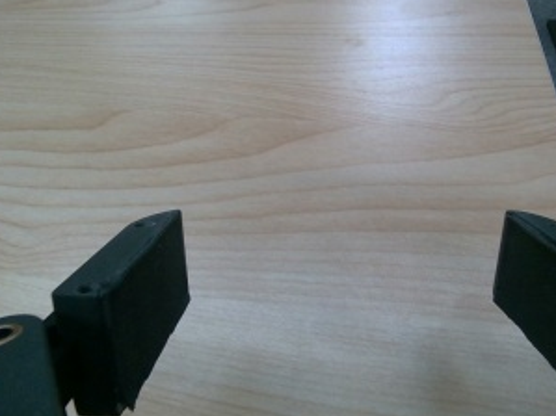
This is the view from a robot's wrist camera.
In the actual world, the surface at (136,294) is how far from the surface at (186,162)?
(A) 320 mm
(B) 106 mm
(C) 61 mm
(D) 184 mm
Answer:
B
In the actual world, the surface at (151,130) is how far from the surface at (467,97)?
(A) 144 mm
(B) 58 mm
(C) 228 mm
(D) 91 mm
Answer:
A
In the actual world, the surface at (166,366) is how far from the surface at (302,197)?
(A) 162 mm
(B) 75 mm
(C) 352 mm
Answer:
B
The surface at (166,366) — depth?
(A) 127 mm
(B) 81 mm
Answer:
A
The surface at (467,97) vs the surface at (136,294): how much deeper into the scene is the first?
(A) 72 mm
(B) 105 mm
(C) 49 mm
Answer:
B
The surface at (302,197) is how far from the camera?
(A) 157 mm
(B) 78 mm
Answer:
A
